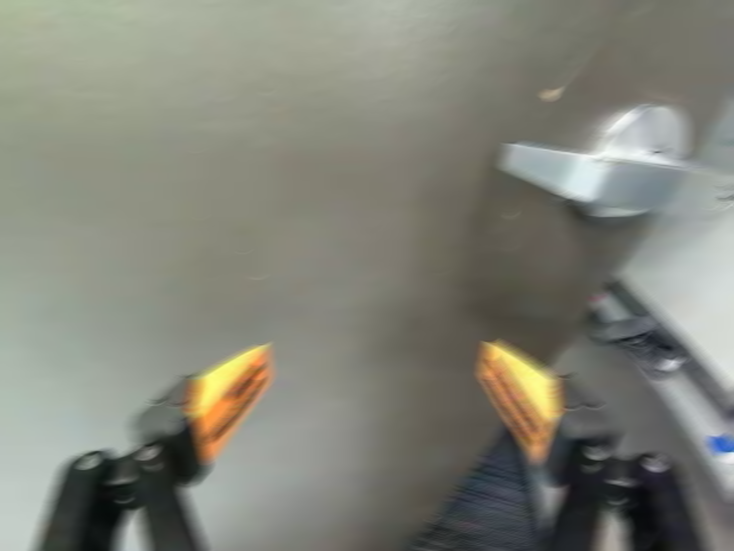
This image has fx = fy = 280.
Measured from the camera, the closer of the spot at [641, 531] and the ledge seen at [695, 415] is the spot at [641, 531].
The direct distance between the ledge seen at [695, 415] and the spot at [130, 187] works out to 833 millimeters.
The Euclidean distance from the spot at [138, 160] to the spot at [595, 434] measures 301 millimeters.
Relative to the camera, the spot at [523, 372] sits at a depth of 142 millimeters.
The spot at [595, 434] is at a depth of 102 millimeters.
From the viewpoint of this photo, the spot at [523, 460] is 1003 millimeters away.
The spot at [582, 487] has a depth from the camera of 88 millimeters.
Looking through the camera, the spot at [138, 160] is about 203 millimeters away.
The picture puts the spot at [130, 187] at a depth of 207 millimeters.
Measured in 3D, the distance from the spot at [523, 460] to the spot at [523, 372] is 1177 millimeters.
